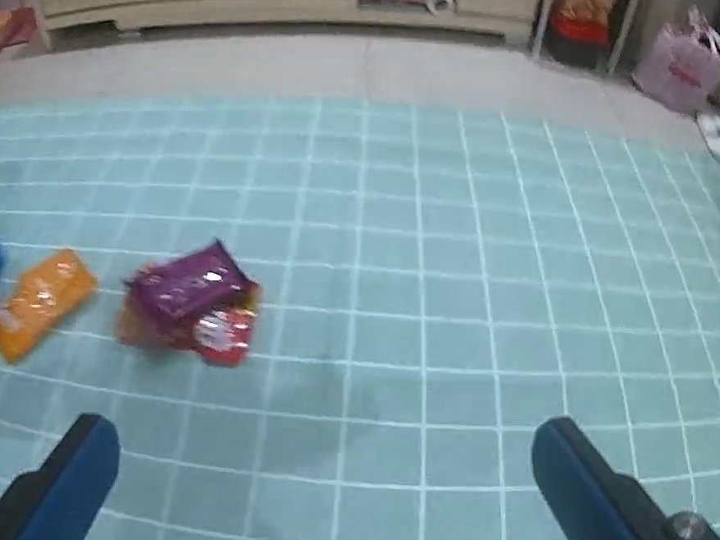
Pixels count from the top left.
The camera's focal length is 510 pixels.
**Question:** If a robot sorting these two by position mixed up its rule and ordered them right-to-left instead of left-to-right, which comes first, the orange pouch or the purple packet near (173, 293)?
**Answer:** The purple packet

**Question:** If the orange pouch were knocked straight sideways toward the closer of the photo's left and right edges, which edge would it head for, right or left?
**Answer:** Left

